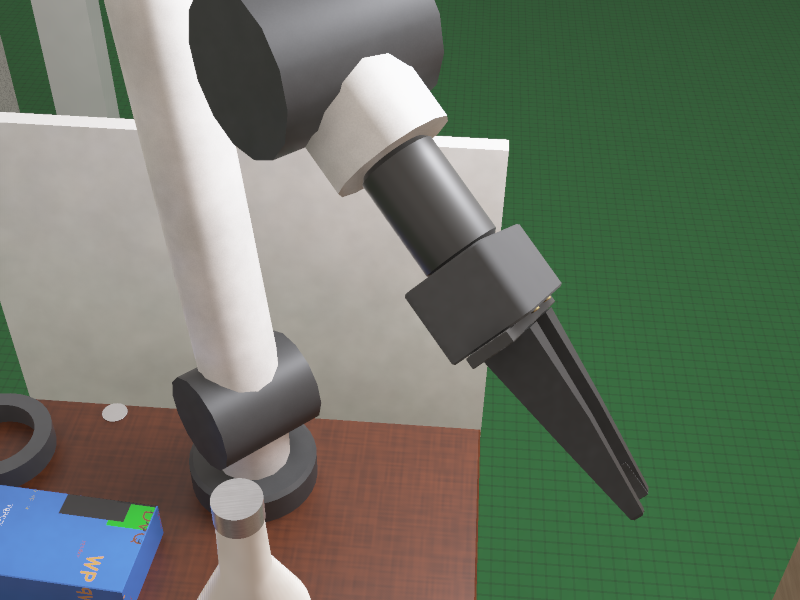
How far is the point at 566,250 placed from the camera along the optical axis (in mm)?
2548

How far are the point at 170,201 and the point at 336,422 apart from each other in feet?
1.129

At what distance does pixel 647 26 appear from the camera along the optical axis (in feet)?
11.541

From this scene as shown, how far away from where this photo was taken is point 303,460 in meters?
0.947

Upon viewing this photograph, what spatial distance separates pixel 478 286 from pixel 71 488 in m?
0.626

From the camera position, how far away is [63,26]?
2459mm

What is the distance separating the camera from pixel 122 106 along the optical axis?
304.8cm

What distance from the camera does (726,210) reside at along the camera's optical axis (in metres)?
2.690

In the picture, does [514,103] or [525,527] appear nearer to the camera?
[525,527]

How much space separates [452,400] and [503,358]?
75.5 centimetres

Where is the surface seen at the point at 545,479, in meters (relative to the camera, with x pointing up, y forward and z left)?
(-0.349, 1.990, -0.283)

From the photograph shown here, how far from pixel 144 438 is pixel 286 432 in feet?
0.617

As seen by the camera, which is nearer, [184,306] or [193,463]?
[184,306]

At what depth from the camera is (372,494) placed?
0.962m

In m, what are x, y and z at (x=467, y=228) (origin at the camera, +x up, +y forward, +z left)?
(0.035, 0.504, -0.033)

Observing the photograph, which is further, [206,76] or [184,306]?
[184,306]

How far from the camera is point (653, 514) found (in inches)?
75.97
